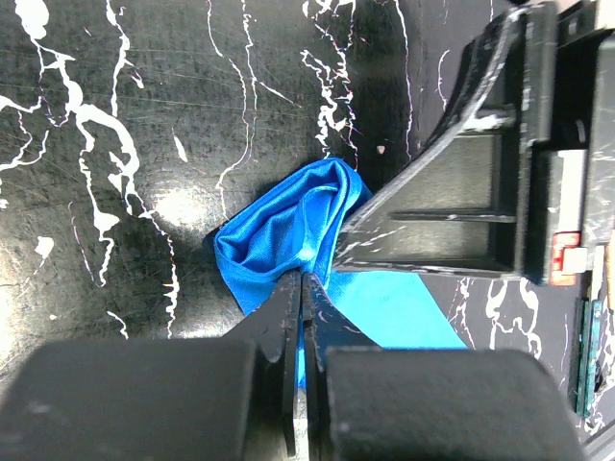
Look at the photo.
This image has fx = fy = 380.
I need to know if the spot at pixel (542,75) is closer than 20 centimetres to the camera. yes
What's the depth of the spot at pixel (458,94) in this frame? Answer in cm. 16.1 centimetres
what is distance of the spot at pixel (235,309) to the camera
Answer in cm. 16.9 centimetres
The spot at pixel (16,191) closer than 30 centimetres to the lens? yes
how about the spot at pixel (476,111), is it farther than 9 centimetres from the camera yes
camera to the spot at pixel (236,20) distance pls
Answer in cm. 15.3 centimetres
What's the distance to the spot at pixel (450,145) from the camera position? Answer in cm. 15.1 centimetres
